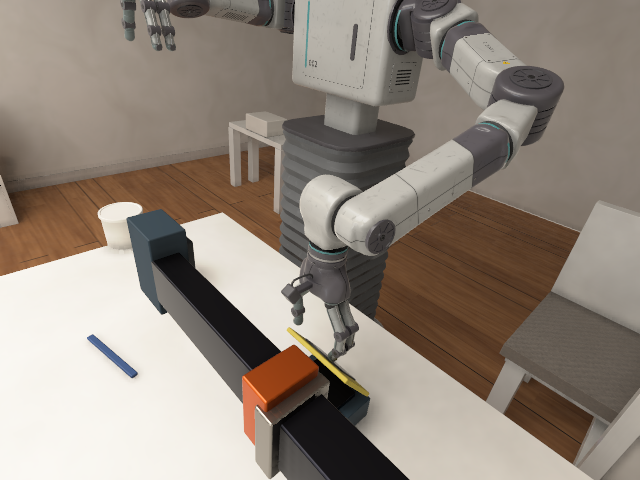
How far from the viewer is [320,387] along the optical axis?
0.907ft

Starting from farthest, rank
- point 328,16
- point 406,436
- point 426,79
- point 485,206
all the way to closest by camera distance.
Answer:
point 426,79 → point 485,206 → point 328,16 → point 406,436

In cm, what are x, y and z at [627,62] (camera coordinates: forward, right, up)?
(263.9, 217.6, 125.6)

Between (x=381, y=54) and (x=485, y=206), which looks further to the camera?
(x=485, y=206)

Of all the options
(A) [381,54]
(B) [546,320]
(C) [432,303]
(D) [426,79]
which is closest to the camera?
(A) [381,54]

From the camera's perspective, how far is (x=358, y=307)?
4.635 feet

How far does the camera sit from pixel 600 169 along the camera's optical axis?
2939 millimetres

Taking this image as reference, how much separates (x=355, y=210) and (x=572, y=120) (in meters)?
3.330

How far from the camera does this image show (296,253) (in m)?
1.275

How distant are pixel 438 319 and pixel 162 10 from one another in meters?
1.904

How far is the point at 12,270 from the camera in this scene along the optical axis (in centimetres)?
211.4

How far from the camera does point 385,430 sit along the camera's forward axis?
2.176ft

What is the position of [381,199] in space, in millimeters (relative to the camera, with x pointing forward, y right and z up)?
(460, 76, 50)

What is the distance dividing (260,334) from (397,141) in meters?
0.913

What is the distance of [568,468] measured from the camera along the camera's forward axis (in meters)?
0.632

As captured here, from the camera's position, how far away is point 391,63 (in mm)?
910

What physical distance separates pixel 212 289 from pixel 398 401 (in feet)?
1.689

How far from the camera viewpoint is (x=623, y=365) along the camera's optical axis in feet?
4.167

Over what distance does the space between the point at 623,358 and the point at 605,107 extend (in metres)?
2.329

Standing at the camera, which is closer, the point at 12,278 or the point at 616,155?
the point at 12,278

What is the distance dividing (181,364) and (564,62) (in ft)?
11.383

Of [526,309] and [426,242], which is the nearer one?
[526,309]

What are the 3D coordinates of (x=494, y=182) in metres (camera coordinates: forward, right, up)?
(3.572, 1.671, 0.551)
